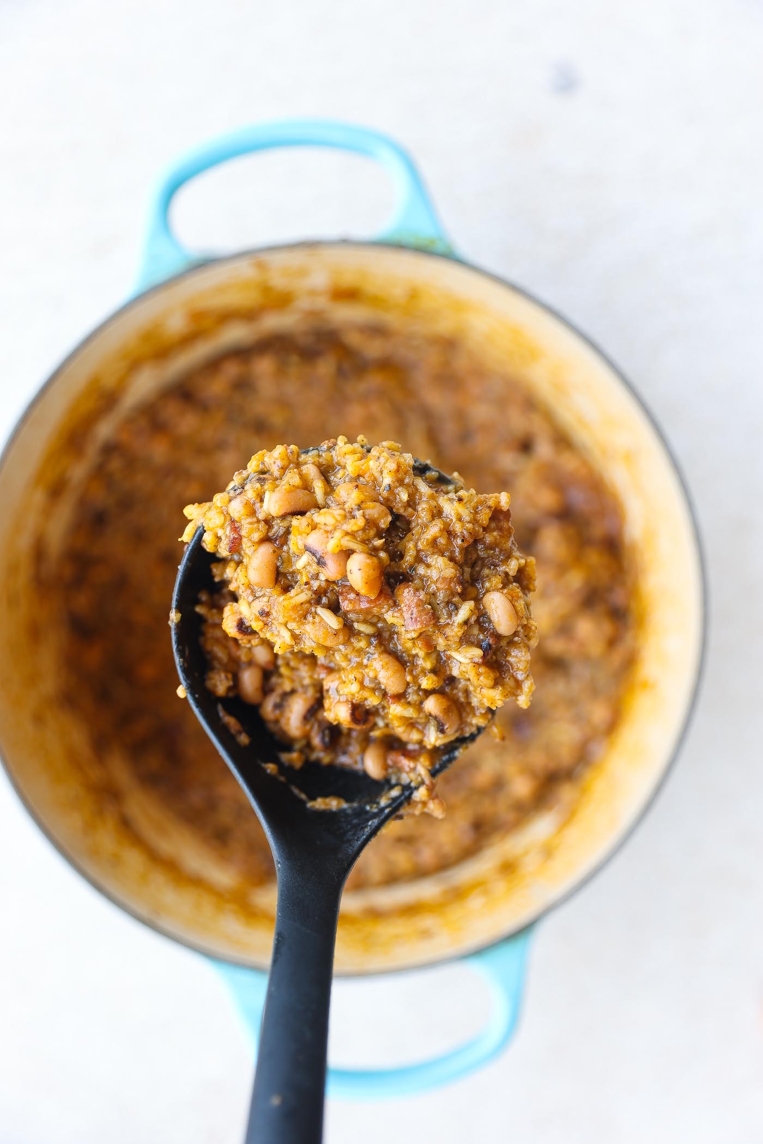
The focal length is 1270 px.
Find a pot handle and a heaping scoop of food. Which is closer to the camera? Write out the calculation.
Pot handle: at (422, 1072), depth: about 45.1 cm
Heaping scoop of food: at (364, 605), depth: about 34.7 cm
Depths: 34.7 < 45.1
Closer: heaping scoop of food
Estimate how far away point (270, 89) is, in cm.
50.3
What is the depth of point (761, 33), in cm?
50.7
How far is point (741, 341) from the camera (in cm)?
50.3
